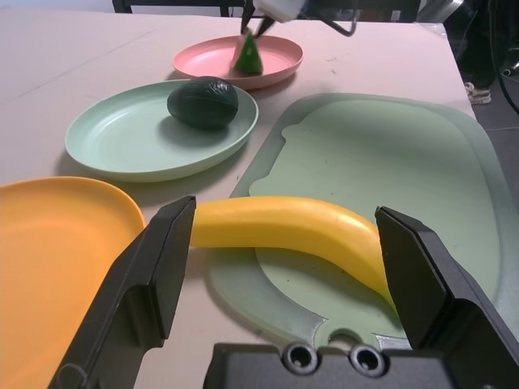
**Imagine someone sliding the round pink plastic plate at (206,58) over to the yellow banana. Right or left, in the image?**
right

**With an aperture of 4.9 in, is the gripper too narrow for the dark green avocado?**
no

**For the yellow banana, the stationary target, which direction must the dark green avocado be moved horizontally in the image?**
right

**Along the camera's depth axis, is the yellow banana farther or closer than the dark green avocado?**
closer

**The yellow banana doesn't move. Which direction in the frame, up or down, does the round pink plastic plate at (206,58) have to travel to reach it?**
down

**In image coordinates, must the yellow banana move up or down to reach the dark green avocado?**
up

